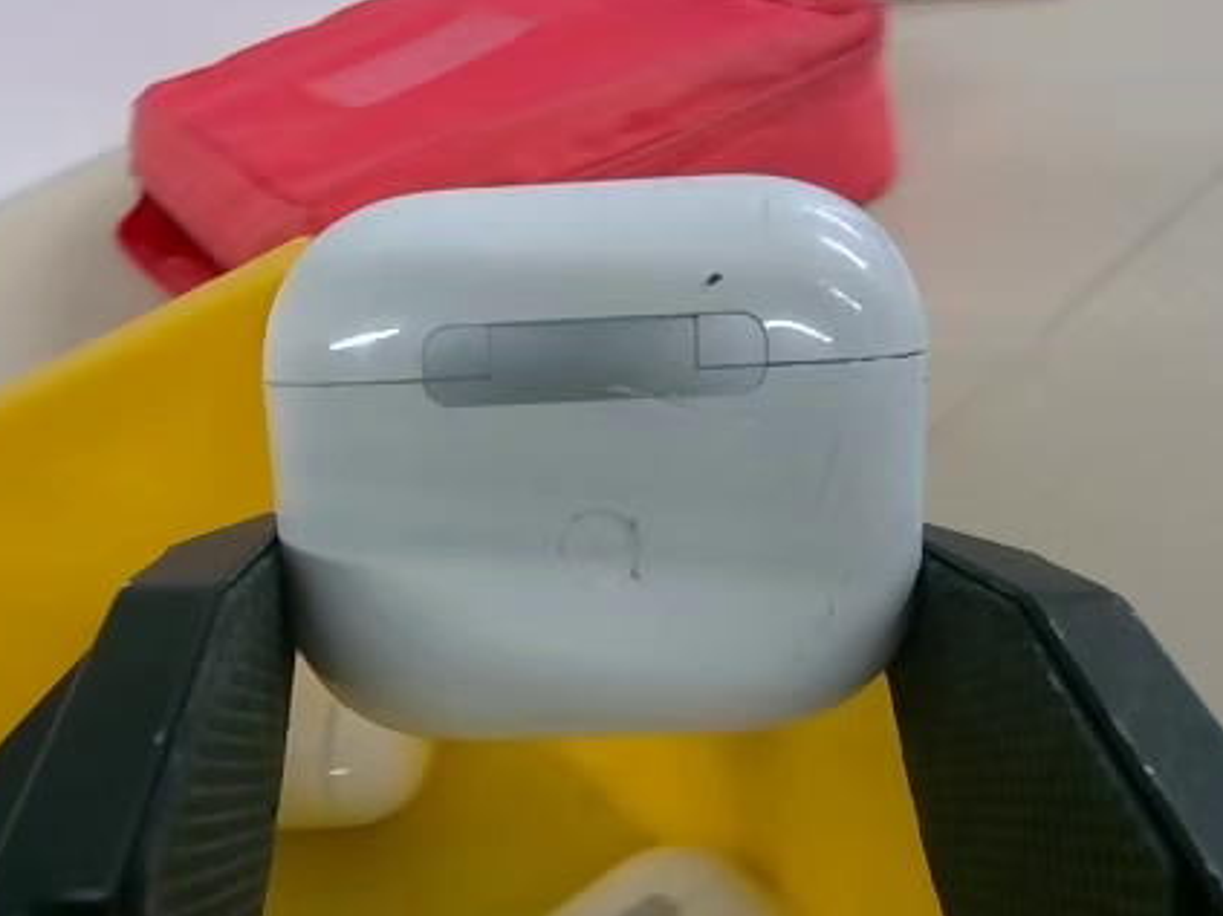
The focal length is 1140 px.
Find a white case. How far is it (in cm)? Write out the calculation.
Location: (594, 452)
Edge pixels: (276, 468), (923, 446)
Apparent size = sqrt((923 - 276)^2 + (468 - 446)^2) = 647 px
Physical size: about 5.0 cm
Distance from the camera = focal length * physical size / apparent size = 1140 * 5.0 / 647 = 8.8 cm
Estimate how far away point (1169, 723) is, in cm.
6.4
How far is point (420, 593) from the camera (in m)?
0.09
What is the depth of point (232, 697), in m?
0.08
